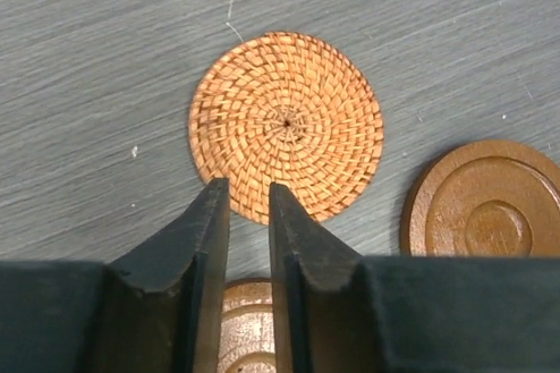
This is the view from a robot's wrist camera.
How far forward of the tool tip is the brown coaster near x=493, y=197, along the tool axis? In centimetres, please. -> 5.0 centimetres
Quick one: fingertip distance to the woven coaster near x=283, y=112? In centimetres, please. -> 9.9 centimetres
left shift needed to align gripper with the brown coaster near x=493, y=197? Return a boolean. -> False
